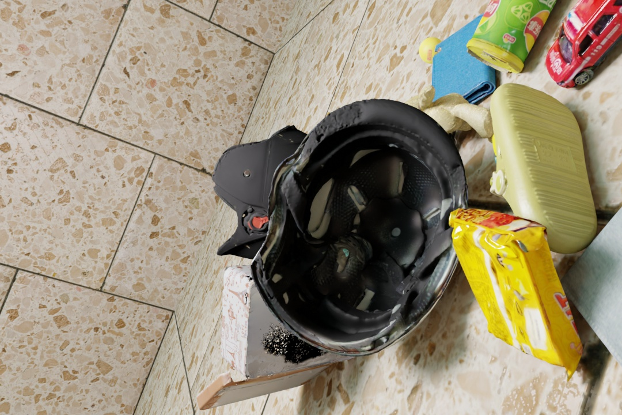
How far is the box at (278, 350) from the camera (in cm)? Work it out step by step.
Edges: (197, 404), (348, 357)
Actual size ≈ 21.9 cm
Size in the image = √((348 − 197)² + (404 − 357)²) = 158 px
Focal length ≈ 530 px
Depth = focal length × actual size / size in the image = 530 × 21.9 / 158 = 73.5 cm
